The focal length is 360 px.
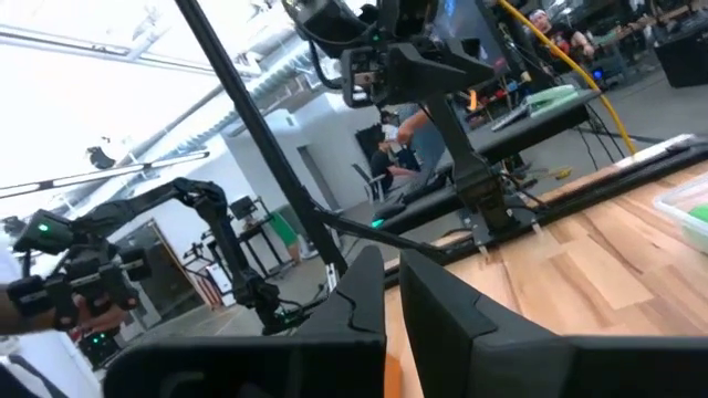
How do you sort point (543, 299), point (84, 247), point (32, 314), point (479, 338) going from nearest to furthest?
1. point (479, 338)
2. point (543, 299)
3. point (32, 314)
4. point (84, 247)

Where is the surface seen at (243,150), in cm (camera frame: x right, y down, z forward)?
(-167.5, -80.0, 561.2)

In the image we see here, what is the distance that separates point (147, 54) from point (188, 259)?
281.0cm

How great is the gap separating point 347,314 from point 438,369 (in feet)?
0.073

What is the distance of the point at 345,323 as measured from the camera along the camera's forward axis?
0.206 ft

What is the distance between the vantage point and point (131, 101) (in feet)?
15.674

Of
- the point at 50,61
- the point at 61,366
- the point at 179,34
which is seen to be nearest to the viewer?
the point at 61,366

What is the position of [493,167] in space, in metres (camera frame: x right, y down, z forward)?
(0.276, -0.067, 0.695)

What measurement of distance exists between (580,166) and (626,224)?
2.919m

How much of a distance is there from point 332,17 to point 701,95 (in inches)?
183.25

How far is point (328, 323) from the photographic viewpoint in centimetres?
6.4

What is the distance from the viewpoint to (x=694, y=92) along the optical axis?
366.5 cm

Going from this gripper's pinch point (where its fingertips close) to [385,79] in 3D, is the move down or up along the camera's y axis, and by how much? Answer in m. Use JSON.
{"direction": "up", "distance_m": 0.143}

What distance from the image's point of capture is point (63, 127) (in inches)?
165.40

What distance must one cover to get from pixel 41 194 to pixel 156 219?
4.565 feet

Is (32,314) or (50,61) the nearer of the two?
(32,314)

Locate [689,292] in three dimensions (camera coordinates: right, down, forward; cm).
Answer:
(35.3, 9.4, 37.1)

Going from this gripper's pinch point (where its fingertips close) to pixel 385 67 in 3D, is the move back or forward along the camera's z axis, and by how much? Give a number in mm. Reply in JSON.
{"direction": "forward", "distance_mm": 249}

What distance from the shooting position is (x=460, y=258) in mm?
755

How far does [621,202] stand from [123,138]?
580.6 cm

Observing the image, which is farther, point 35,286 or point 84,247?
point 84,247

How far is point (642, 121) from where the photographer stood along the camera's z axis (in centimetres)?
368.2

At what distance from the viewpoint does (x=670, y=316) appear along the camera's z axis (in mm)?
356

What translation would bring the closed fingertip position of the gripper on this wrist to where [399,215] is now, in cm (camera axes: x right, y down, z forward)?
(14.4, 2.3, 103.6)

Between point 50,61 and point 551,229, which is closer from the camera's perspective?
point 551,229

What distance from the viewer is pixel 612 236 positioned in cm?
54.0

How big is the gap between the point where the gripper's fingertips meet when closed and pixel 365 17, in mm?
410
